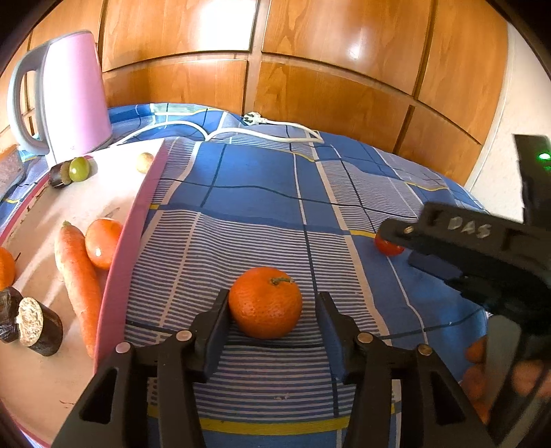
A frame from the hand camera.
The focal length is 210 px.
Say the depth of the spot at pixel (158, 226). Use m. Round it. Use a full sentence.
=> The spot at pixel (158, 226) has a depth from the camera of 0.16 m.
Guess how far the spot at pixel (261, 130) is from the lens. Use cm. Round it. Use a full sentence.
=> The spot at pixel (261, 130) has a depth from the camera of 34 cm.
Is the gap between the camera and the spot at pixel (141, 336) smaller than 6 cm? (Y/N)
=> N
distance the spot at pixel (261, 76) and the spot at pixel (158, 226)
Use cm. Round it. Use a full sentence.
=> The real-world distance between the spot at pixel (261, 76) and the spot at pixel (158, 226) is approximately 38 cm.
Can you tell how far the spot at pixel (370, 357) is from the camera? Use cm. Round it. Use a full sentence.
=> The spot at pixel (370, 357) is at a depth of 6 cm.
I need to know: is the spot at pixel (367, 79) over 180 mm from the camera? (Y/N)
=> Y
